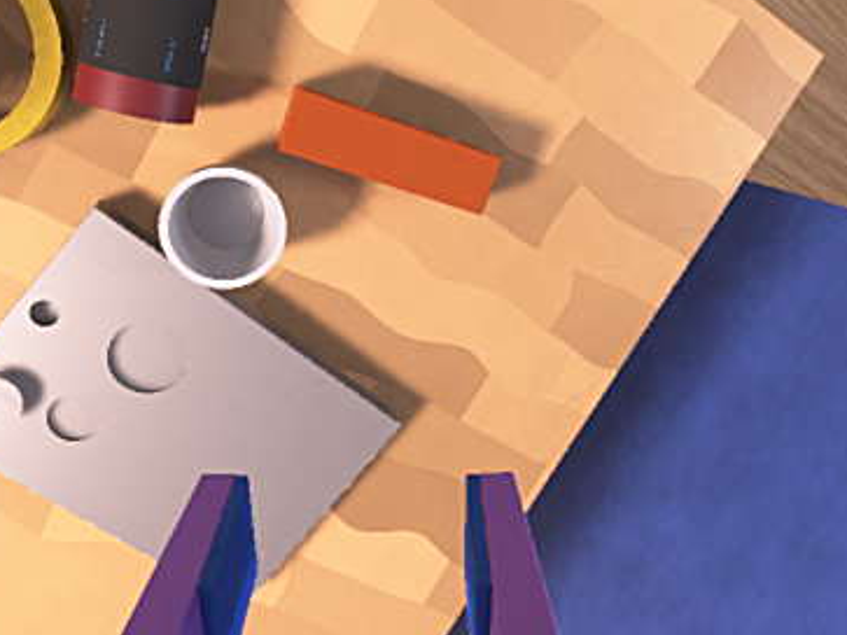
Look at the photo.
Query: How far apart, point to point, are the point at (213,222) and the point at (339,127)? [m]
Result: 0.079
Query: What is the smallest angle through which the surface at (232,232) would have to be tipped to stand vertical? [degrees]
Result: 90
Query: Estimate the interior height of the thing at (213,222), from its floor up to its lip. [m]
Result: 0.036
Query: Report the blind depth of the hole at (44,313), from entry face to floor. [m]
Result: 0.007
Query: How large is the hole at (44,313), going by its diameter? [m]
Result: 0.013
